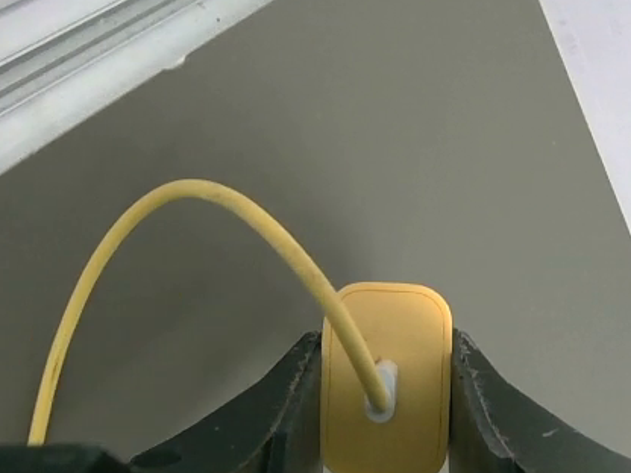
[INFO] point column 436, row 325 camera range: 124 mm.
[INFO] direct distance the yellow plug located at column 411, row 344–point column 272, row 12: 108 mm.
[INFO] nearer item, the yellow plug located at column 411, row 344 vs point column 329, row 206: The yellow plug located at column 411, row 344.
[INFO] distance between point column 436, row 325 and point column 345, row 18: 115 mm.
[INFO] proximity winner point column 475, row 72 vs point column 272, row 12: Point column 272, row 12.
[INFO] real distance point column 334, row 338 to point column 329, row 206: 66 mm.
